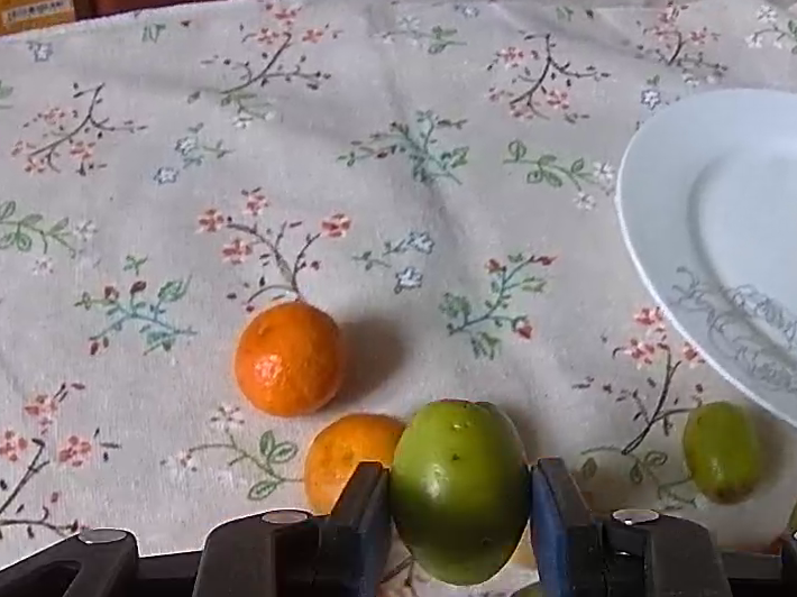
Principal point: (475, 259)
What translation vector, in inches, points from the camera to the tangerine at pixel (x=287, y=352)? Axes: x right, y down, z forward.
[-2.0, 0.8, 9.0]
